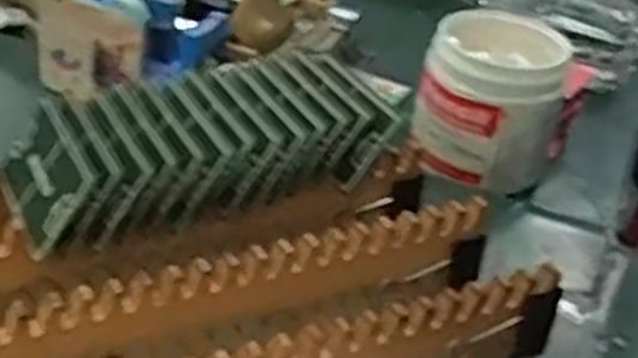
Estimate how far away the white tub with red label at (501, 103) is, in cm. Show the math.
Edges: (511, 12), (468, 186)
Physical span ≈ 12.7 cm
Apparent span = √((511 - 468)² + (186 - 12)²) = 179 px
Focal length ≈ 960 px
Depth = focal length × physical span / apparent span = 960 × 12.7 / 179 = 68.1 cm
